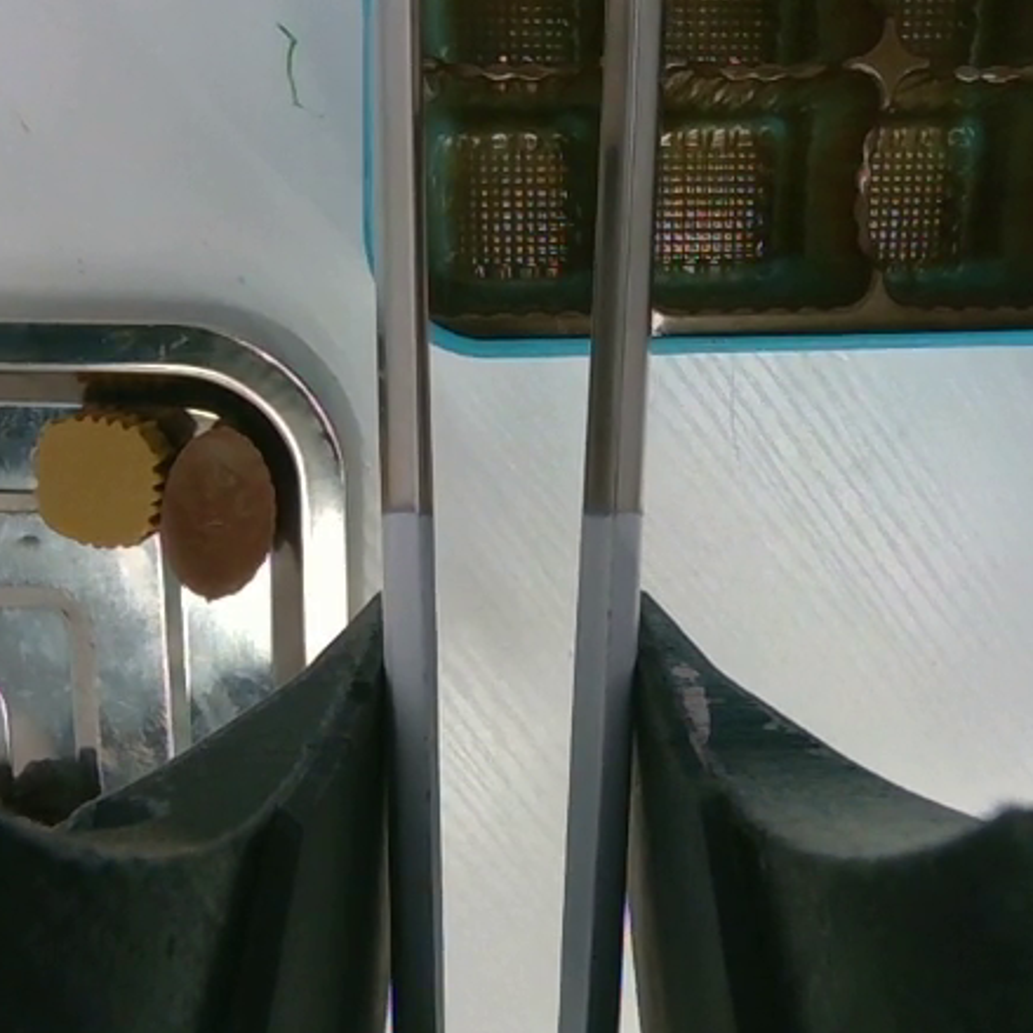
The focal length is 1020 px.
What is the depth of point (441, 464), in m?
0.24
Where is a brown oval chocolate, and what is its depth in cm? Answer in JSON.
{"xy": [215, 521], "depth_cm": 22.0}
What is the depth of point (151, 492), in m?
0.22
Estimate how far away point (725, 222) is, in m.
0.22
